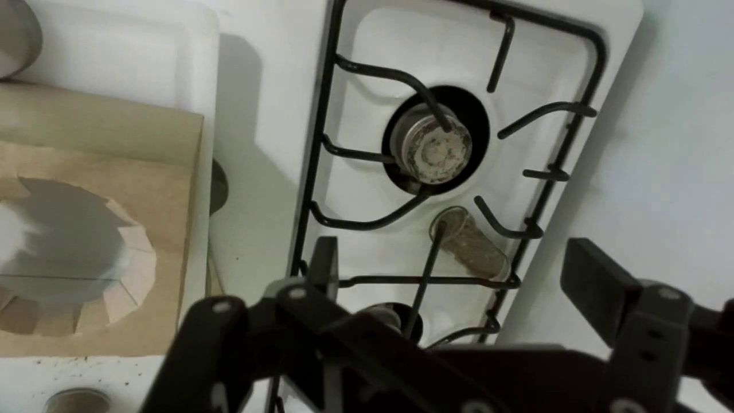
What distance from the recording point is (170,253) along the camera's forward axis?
0.624ft

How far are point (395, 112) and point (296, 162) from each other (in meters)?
0.091

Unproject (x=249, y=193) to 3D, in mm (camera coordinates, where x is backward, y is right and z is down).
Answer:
(-314, -90, -11)

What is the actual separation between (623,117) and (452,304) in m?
0.249

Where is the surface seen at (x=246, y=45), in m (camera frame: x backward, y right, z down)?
(-0.265, -0.077, -0.103)

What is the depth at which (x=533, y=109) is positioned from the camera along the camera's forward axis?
372mm

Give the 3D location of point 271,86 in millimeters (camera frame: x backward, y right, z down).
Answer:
(-282, -66, -81)

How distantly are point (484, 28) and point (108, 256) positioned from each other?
305mm

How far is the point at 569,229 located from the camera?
432 mm

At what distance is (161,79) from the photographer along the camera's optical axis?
8.95 inches

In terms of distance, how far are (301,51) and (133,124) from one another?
122 millimetres

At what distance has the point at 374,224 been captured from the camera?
363mm

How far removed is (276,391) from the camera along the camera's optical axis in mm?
422

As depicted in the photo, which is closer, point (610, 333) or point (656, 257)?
point (610, 333)

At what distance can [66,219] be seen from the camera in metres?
0.241

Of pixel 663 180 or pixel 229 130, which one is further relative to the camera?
pixel 663 180

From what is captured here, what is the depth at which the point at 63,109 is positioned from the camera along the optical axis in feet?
0.624

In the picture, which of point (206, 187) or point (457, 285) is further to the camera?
point (457, 285)

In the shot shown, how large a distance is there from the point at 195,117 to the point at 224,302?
6.12 inches

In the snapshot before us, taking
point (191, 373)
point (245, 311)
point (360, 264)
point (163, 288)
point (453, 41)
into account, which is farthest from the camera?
point (360, 264)

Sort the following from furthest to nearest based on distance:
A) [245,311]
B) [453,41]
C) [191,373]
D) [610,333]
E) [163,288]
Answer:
[453,41], [163,288], [610,333], [245,311], [191,373]

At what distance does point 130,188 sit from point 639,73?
1.303 ft

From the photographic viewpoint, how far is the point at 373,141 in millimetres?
346
